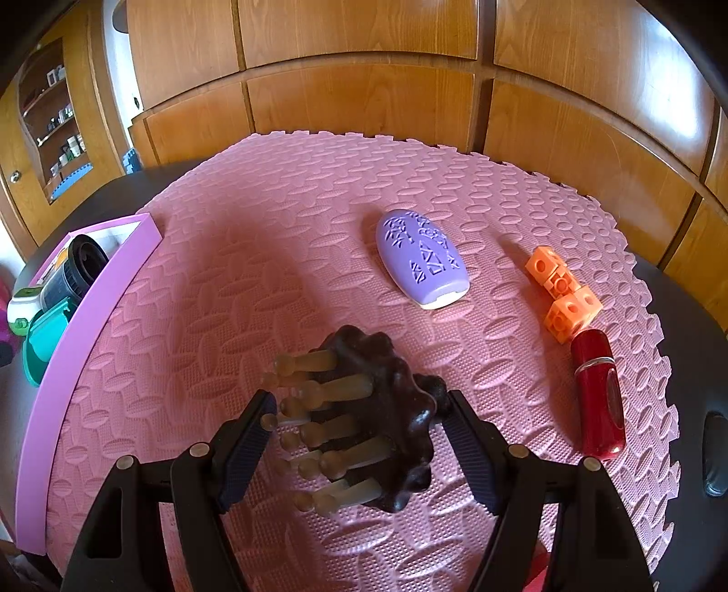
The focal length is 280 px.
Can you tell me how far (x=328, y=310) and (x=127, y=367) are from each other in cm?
13.5

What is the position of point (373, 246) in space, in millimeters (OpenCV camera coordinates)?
(10, -49, 188)

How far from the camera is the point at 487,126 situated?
279 millimetres

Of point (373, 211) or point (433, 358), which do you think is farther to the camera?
point (373, 211)

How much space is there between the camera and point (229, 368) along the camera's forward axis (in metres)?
0.133

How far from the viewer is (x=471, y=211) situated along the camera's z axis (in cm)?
21.6

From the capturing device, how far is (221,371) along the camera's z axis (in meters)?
0.132

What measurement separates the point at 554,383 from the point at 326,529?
0.437ft

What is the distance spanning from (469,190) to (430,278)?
163 millimetres

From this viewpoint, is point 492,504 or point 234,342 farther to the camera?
point 234,342

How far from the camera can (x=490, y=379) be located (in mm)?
127

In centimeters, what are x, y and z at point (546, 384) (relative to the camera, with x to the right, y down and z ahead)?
(10.0, 3.5, 12.3)

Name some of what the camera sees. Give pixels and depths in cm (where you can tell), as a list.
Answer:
- pink mat (273, 237): 19.7 cm
- red tube (599, 392)
- dark bristled massager (387, 410): 7.3 cm

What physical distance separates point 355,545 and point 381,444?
0.189 ft

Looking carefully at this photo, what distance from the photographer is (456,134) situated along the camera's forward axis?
305mm

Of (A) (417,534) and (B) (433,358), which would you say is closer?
(A) (417,534)

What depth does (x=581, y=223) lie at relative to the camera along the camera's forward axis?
8.63 inches

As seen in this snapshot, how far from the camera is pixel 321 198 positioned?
0.230 metres
